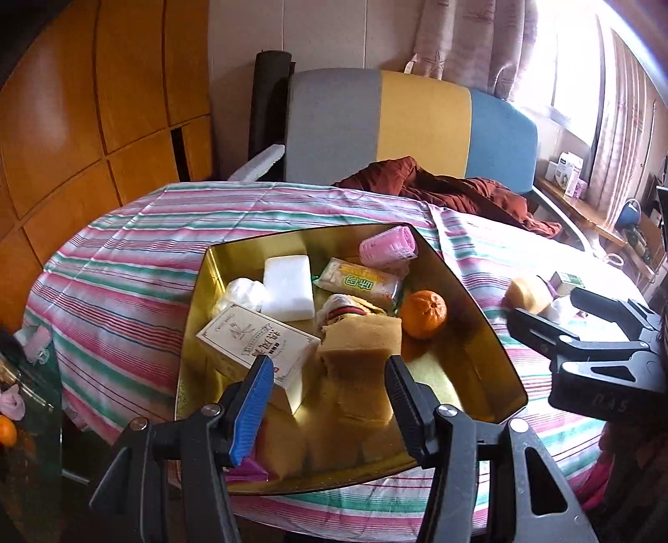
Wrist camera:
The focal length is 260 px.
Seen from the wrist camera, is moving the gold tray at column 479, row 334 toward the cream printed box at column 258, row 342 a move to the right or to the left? left
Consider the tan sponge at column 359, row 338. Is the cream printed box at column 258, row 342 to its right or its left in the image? left
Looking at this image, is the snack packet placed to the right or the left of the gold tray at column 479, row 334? left
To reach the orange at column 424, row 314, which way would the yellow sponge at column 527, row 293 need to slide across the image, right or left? left
